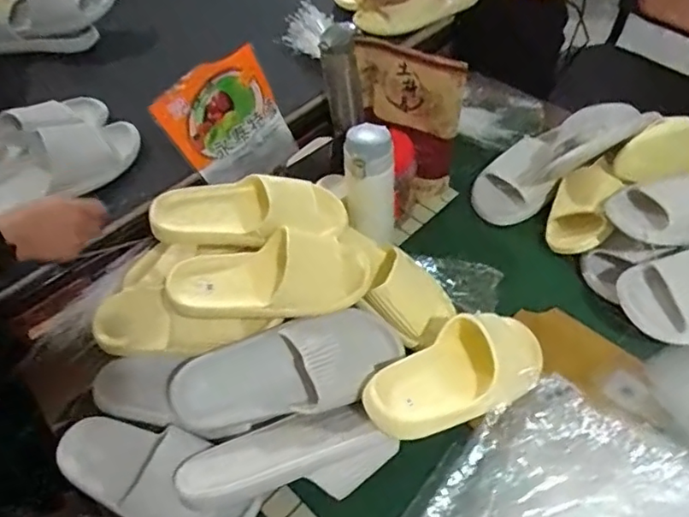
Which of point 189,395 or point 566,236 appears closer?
point 189,395

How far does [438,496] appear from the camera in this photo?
61.7 cm

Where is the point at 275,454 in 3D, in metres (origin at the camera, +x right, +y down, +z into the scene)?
(-0.073, 0.206, 0.614)

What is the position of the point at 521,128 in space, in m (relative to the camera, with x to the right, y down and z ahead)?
(0.306, -0.223, 1.004)

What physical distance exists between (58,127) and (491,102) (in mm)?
698

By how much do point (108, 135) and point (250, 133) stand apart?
215 mm

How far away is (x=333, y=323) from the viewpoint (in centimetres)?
66.7

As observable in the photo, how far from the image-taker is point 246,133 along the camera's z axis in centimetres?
85.2

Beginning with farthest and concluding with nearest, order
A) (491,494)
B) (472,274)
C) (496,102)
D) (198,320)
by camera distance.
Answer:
(496,102) > (472,274) > (198,320) > (491,494)

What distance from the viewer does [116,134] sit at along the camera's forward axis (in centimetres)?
87.1

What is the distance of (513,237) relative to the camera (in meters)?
0.874

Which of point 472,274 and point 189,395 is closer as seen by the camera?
point 189,395

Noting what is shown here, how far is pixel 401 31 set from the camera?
3.503ft

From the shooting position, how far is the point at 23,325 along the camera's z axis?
0.795 metres

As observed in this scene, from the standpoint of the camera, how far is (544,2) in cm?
107.1

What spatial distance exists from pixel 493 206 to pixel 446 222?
0.074 meters

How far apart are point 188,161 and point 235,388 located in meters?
0.351

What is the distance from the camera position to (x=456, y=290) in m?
0.803

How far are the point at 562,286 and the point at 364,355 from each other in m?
0.326

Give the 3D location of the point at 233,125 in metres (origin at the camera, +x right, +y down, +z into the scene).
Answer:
(-0.160, -0.192, 0.841)

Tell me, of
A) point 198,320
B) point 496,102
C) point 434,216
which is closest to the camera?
point 198,320

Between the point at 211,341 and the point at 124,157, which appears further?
the point at 124,157

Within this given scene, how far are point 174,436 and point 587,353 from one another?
0.507 metres
